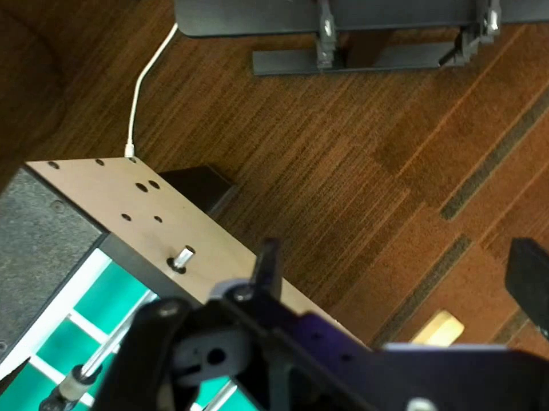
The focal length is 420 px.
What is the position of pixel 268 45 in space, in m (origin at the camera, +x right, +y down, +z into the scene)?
(-0.016, -0.489, 1.287)

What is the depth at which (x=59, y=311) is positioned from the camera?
22.81 inches

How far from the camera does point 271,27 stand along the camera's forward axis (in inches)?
22.08

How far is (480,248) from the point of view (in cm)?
131.1

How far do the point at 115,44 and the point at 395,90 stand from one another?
868 millimetres

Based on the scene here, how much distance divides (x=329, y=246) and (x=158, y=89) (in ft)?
2.383

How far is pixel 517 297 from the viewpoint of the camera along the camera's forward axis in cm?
14.5

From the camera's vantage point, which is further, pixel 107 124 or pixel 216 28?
pixel 107 124

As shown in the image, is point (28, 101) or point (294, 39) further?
point (28, 101)

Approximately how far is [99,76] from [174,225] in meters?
0.928

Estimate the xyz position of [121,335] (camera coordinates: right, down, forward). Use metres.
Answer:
(-0.183, 0.157, 0.527)

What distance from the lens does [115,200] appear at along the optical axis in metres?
0.555

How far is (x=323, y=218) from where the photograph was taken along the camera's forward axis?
52.76 inches

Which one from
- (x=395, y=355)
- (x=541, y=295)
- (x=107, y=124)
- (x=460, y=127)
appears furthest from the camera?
(x=107, y=124)

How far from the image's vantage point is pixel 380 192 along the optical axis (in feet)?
4.313

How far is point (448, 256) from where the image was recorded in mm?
1323

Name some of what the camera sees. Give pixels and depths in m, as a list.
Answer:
- tan handle [437,330]: 0.484 m

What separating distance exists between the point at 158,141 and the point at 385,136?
0.712 m
